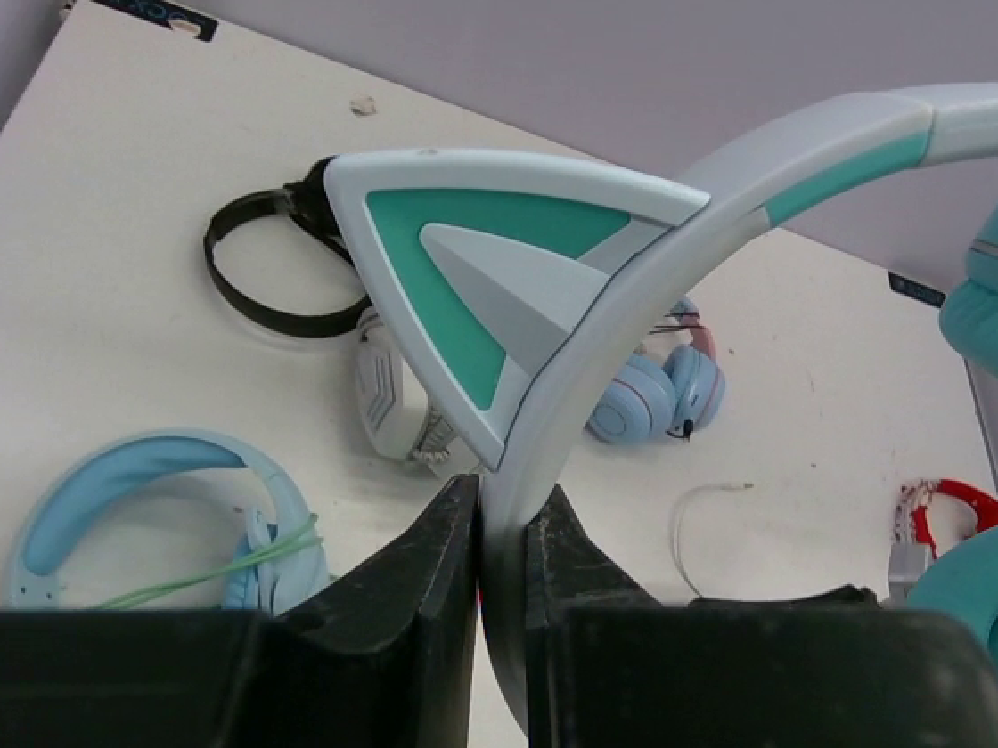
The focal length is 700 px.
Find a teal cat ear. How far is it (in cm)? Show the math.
Position in the image: (485, 250)
Edge pixels: (374, 153), (580, 317)
Size in pixels = sqrt((580 - 374)**2 + (317 - 153)**2) = 263 px
Real size ~ 3.8 cm
Depth = focal length * real size / size in pixels = 700 * 3.8 / 263 = 10.1 cm
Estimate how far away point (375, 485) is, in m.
0.566
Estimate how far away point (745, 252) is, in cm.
85.6
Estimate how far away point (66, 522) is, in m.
0.442
